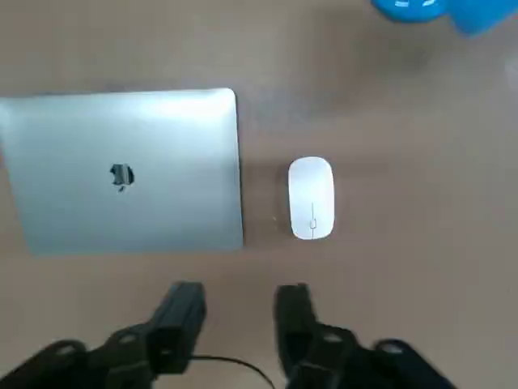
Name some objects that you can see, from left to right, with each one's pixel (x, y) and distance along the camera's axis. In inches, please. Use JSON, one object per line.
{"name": "silver laptop", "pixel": [154, 171], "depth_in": 16.0}
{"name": "white computer mouse", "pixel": [311, 187], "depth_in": 15.9}

